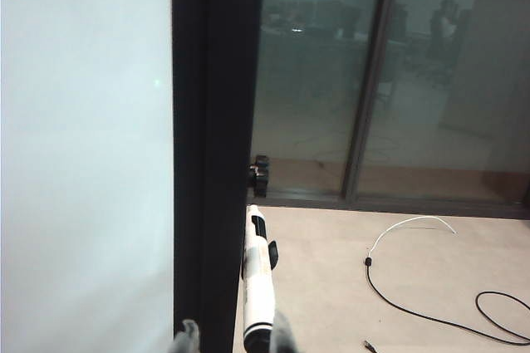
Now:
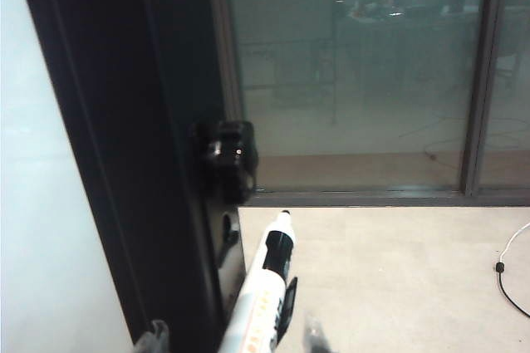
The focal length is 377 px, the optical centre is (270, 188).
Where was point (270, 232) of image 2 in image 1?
[251, 217]
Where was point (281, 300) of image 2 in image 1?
[268, 252]
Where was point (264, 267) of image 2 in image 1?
[257, 234]
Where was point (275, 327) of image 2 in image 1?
[269, 263]
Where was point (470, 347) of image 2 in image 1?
[342, 327]
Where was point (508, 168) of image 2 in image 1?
[380, 180]
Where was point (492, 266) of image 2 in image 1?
[362, 260]
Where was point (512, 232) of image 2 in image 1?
[378, 233]
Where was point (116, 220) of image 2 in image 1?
[202, 201]
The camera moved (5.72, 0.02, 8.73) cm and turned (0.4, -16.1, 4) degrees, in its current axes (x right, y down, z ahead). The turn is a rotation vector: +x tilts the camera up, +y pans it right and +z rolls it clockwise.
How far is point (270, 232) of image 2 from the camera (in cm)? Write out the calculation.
Same point in image 1: (251, 217)
Lens distortion: small
With the camera's turn undone = (251, 217) rotated by (-0.4, 16.1, -4) degrees = (361, 218)
Disparity in x = 361 - 270 = 91 px
Pixels from centre = 361 - 270 = 91 px
Depth = (focal length · move right - pixels from centre · move ahead) / disparity = (377 · 5.72 - 91 · 8.73) / 91 = (2156.44 - 794.43) / 91 = 1362.01 / 91 = 15.0 cm
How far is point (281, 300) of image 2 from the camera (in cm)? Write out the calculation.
Same point in image 1: (268, 252)
Lens distortion: small
With the camera's turn undone = (268, 252) rotated by (-0.4, 16.1, -4) degrees = (382, 254)
Disparity in x = 382 - 281 = 101 px
Pixels from centre = 382 - 270 = 112 px
Depth = (focal length · move right - pixels from centre · move ahead) / disparity = (377 · 5.72 - 112 · 8.73) / 101 = (2156.44 - 977.76) / 101 = 1178.68 / 101 = 11.7 cm
